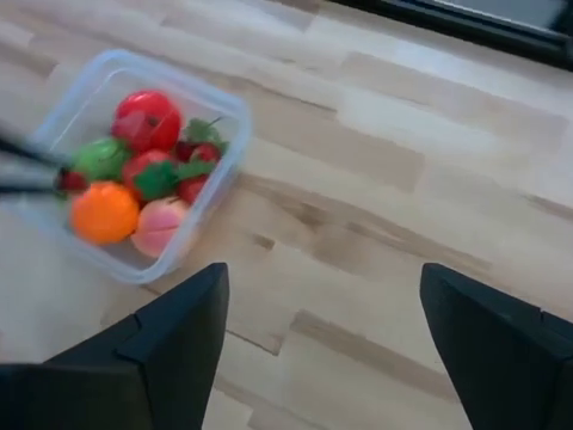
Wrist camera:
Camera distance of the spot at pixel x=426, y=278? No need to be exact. 4 inches.
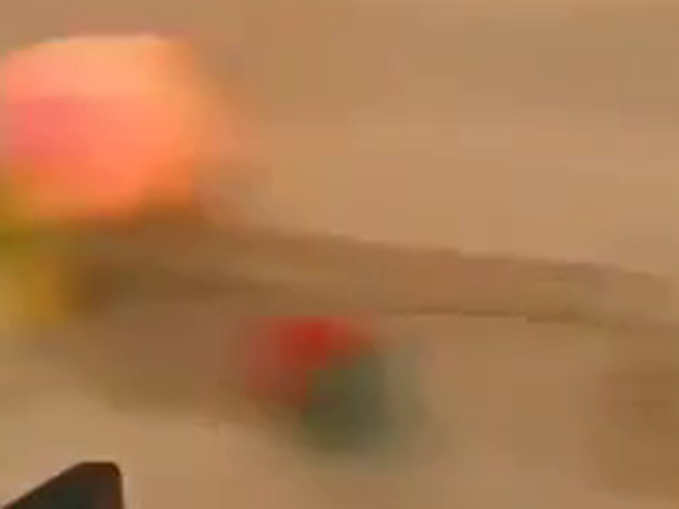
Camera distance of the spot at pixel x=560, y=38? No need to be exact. 12 inches.
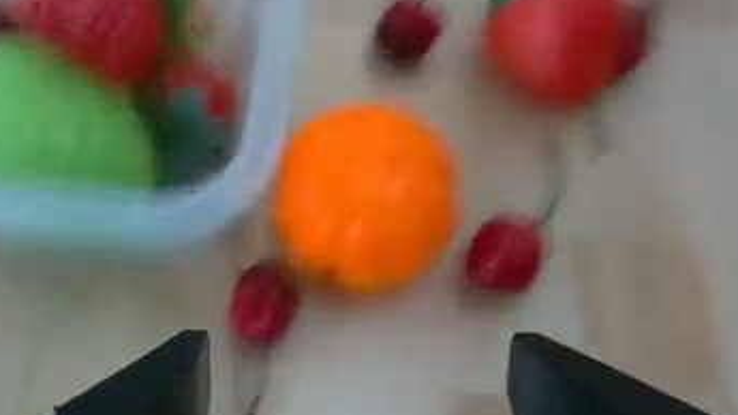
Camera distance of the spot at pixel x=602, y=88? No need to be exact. 10 inches.
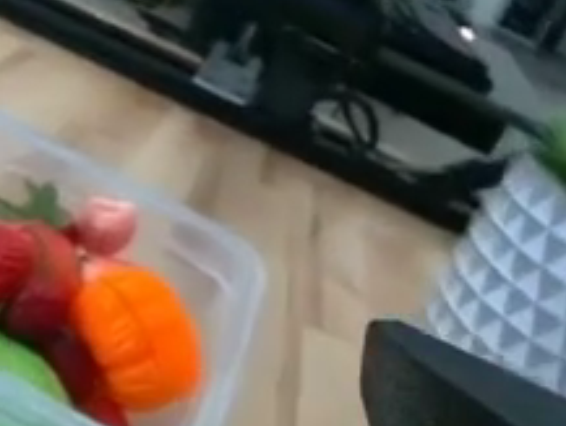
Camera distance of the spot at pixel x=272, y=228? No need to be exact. 20 inches.
